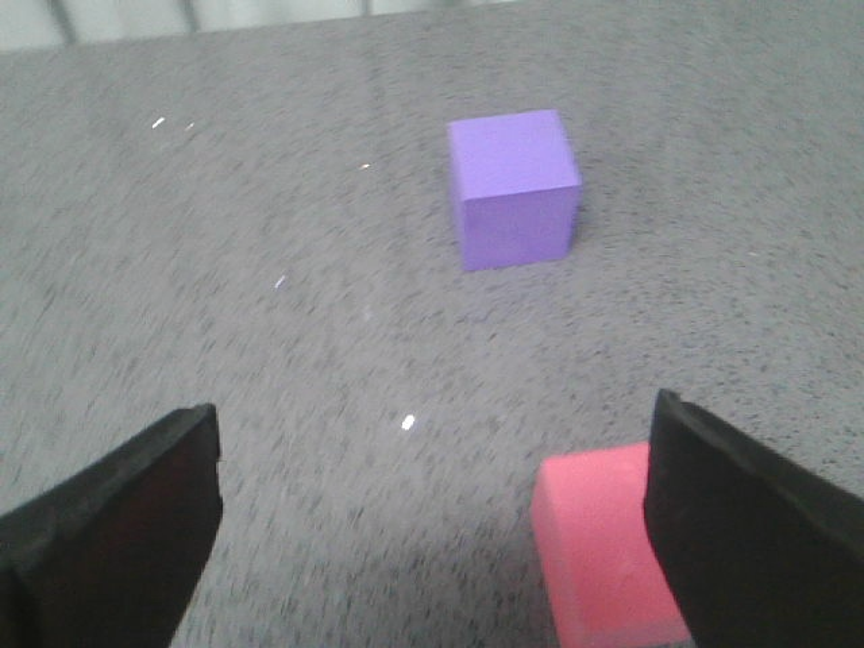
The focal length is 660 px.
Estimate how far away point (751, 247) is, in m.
0.387
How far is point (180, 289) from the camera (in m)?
0.384
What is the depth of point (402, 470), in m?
0.316
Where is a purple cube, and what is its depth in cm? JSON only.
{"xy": [515, 172], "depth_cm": 34.3}
